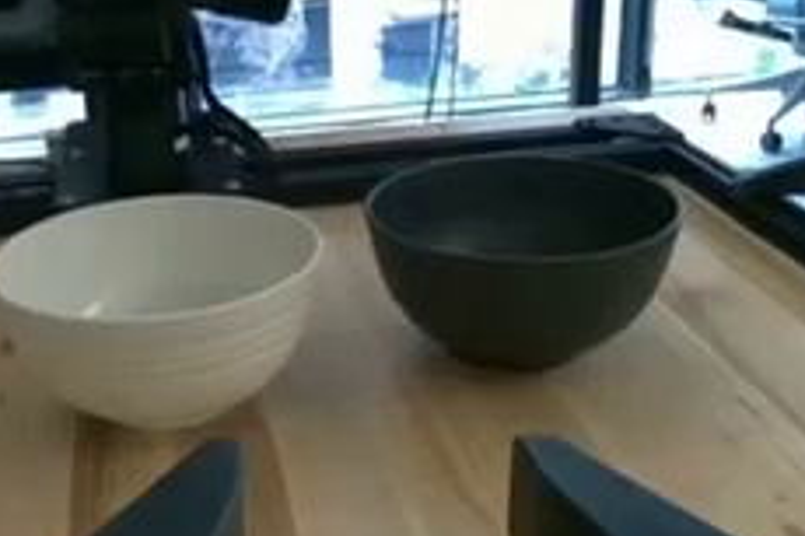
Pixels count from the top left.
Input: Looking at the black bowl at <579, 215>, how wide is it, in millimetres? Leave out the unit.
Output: 129
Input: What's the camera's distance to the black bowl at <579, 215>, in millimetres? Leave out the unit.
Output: 605
